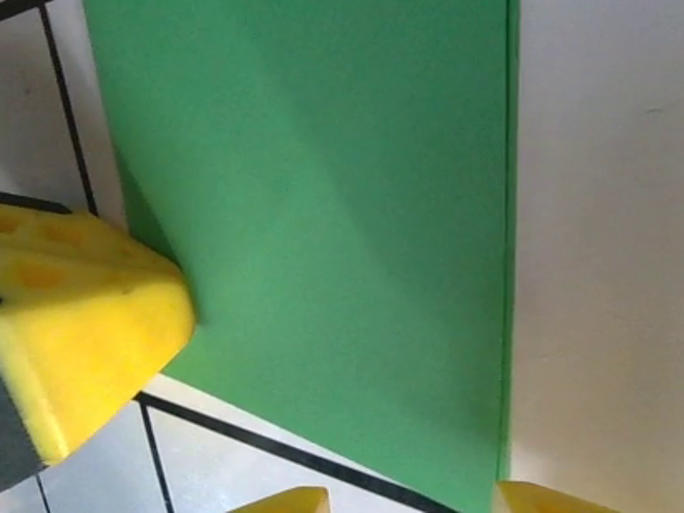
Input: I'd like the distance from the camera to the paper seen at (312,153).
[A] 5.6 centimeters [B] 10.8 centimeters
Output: B
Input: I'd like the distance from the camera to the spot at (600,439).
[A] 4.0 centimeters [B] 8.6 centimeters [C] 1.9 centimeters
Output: B
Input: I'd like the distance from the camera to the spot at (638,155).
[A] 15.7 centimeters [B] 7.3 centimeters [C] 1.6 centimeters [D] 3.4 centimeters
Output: B
